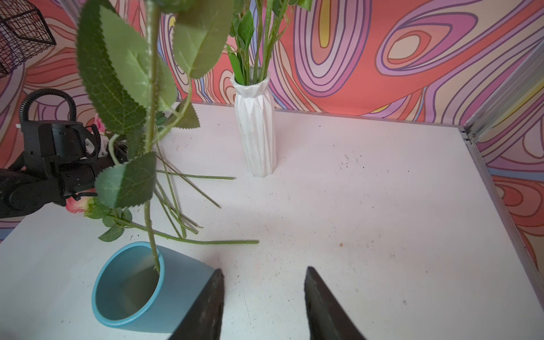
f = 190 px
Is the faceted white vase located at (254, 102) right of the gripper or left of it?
left
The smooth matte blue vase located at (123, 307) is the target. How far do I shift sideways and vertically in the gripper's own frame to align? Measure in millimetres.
157 mm to the left, 137 mm down
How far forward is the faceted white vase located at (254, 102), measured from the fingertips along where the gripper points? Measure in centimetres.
~30.4 cm
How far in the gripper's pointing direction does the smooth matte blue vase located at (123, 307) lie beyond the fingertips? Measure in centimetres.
~6.3 cm
